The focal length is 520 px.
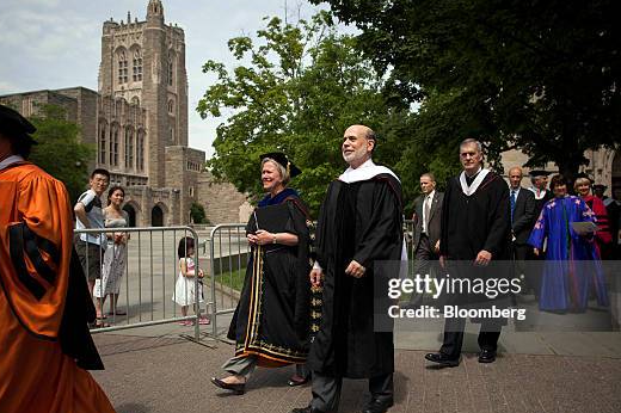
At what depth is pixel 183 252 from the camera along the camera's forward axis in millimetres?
7205

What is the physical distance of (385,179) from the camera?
387 centimetres

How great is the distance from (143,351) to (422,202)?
4.66 meters

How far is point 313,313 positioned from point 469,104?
949 cm

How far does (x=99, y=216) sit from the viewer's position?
23.3ft

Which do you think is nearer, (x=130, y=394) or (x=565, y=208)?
(x=130, y=394)

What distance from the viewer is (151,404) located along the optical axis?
411 centimetres

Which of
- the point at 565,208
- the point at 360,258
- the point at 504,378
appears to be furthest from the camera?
the point at 565,208

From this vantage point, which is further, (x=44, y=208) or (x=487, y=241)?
(x=487, y=241)

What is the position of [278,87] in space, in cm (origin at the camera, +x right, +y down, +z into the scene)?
(-127, -478, 2111)

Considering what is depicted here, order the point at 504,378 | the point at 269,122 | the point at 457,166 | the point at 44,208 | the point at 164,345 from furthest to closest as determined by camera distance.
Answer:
the point at 269,122, the point at 457,166, the point at 164,345, the point at 504,378, the point at 44,208

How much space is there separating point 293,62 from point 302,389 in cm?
1957

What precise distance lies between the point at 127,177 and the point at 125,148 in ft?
14.4

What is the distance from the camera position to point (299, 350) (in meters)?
4.33

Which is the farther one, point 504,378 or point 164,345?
point 164,345

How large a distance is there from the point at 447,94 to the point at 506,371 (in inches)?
463

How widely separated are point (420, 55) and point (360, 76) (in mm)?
5984

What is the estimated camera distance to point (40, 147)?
1543 inches

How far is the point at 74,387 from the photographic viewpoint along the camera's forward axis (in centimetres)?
292

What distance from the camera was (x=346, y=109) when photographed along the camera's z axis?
1671 cm

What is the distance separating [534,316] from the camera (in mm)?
7389

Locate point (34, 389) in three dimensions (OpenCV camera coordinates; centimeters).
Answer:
(-145, 96, 272)

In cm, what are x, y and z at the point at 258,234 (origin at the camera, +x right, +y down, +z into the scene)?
(-44, 24, 439)
